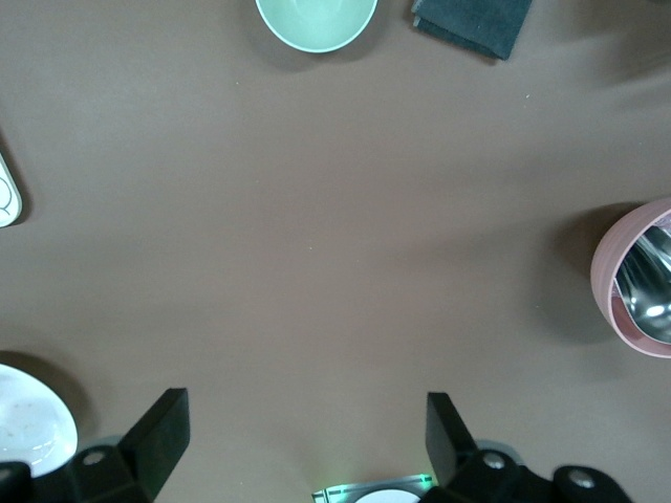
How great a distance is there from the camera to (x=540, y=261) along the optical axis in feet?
1.738

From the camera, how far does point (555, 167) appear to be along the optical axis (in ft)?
1.606

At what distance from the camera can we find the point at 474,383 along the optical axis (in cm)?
59.1

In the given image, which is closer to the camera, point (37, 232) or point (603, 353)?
point (37, 232)

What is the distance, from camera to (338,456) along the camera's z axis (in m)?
0.630

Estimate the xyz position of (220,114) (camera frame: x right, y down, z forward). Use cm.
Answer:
(-13.4, -15.8, 46.1)

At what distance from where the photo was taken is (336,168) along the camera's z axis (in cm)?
48.5

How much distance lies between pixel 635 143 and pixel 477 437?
0.464 metres

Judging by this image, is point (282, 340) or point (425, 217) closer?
point (425, 217)

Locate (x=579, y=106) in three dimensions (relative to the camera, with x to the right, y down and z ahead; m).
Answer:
(0.280, -0.171, 0.467)

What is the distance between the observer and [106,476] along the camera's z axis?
0.322 ft

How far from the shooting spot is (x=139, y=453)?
114 millimetres

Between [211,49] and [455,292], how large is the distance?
1.366 ft

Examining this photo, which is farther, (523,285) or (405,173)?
(523,285)

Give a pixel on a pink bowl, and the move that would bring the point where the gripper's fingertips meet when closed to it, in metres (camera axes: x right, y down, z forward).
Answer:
(606, 275), offset (0.317, -0.035, 0.295)

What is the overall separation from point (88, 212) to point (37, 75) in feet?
0.512

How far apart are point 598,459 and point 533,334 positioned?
0.894 feet

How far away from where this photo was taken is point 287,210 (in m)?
0.500
